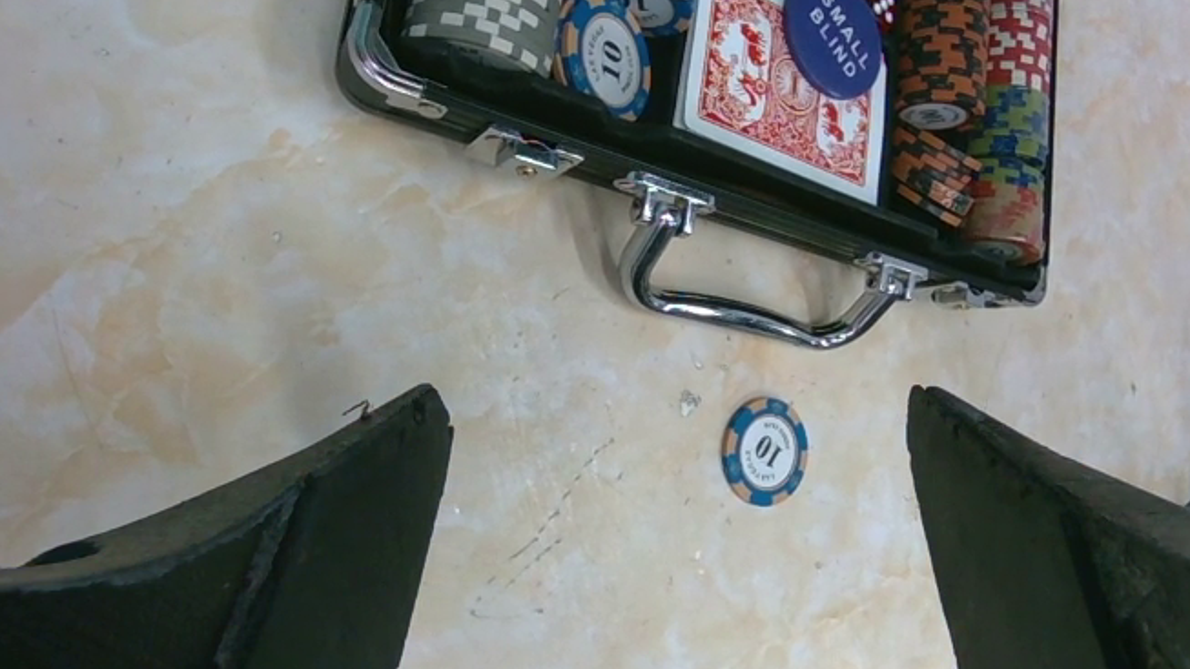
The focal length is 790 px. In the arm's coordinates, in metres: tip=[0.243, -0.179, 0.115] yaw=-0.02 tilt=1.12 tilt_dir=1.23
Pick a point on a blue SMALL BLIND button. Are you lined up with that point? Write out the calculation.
Blue SMALL BLIND button: pixel (831, 31)
Where the gripper would land if lowered vertically: (488, 413)
Offset right in the image ~ 0.109 m
Offset up in the image ~ 0.137 m
Image right, in the arm's axes = (cos(yaw), sin(yaw)) = (cos(-0.02), sin(-0.02)) = (1.000, -0.020)
Image up, in the arm's axes = (-sin(yaw), cos(yaw)) = (0.020, 1.000)
Move = offset right * image right + offset up * image up = 0.109 * (1.000, -0.020) + 0.137 * (0.020, 1.000) = (0.112, 0.135) m
New position = tip + move = (0.243, -0.179) + (0.112, 0.135) = (0.355, -0.044) m
Distance to move = sqrt(0.112**2 + 0.135**2) = 0.175 m
Lined up (within 0.02 m)? 0.175 >= 0.02, so no
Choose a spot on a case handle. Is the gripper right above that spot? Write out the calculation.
Case handle: pixel (742, 314)
Where the gripper would land if lowered vertically: (488, 413)
Offset right in the image ~ 0.089 m
Offset up in the image ~ 0.036 m
Image right, in the arm's axes = (cos(yaw), sin(yaw)) = (cos(-0.02), sin(-0.02)) = (1.000, -0.020)
Image up, in the arm's axes = (-sin(yaw), cos(yaw)) = (0.020, 1.000)
Move = offset right * image right + offset up * image up = 0.089 * (1.000, -0.020) + 0.036 * (0.020, 1.000) = (0.090, 0.034) m
New position = tip + move = (0.243, -0.179) + (0.090, 0.034) = (0.333, -0.145) m
Distance to move = sqrt(0.090**2 + 0.034**2) = 0.096 m
Lined up (within 0.02 m)? 0.096 >= 0.02, so no
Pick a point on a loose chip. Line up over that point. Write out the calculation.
Loose chip: pixel (762, 449)
Where the gripper would land if lowered vertically: (488, 413)
Offset right in the image ~ 0.105 m
Offset up in the image ~ -0.012 m
Image right, in the arm's axes = (cos(yaw), sin(yaw)) = (cos(-0.02), sin(-0.02)) = (1.000, -0.020)
Image up, in the arm's axes = (-sin(yaw), cos(yaw)) = (0.020, 1.000)
Move = offset right * image right + offset up * image up = 0.105 * (1.000, -0.020) + (-0.012) * (0.020, 1.000) = (0.105, -0.014) m
New position = tip + move = (0.243, -0.179) + (0.105, -0.014) = (0.348, -0.193) m
Distance to move = sqrt(0.105**2 + (-0.014)**2) = 0.106 m
Already lined up (within 0.02 m)? 0.106 >= 0.02, so no
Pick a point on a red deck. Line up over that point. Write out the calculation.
Red deck: pixel (784, 68)
Where the gripper would land if lowered vertically: (488, 413)
Offset right in the image ~ 0.089 m
Offset up in the image ~ 0.120 m
Image right, in the arm's axes = (cos(yaw), sin(yaw)) = (cos(-0.02), sin(-0.02)) = (1.000, -0.020)
Image up, in the arm's axes = (-sin(yaw), cos(yaw)) = (0.020, 1.000)
Move = offset right * image right + offset up * image up = 0.089 * (1.000, -0.020) + 0.120 * (0.020, 1.000) = (0.091, 0.118) m
New position = tip + move = (0.243, -0.179) + (0.091, 0.118) = (0.334, -0.061) m
Distance to move = sqrt(0.091**2 + 0.118**2) = 0.149 m
Already lined up (within 0.02 m)? 0.149 >= 0.02, so no
